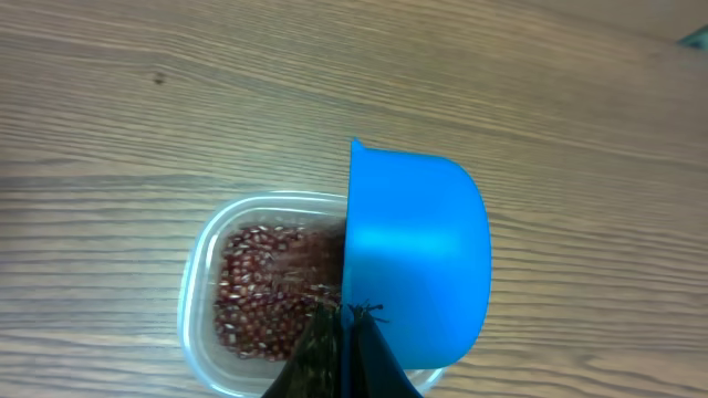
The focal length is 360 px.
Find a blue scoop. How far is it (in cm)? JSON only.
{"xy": [418, 244], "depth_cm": 10.0}
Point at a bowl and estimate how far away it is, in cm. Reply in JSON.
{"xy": [239, 377], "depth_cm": 19.4}
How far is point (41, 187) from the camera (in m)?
0.253
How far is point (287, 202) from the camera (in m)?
0.217
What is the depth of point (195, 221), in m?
0.270
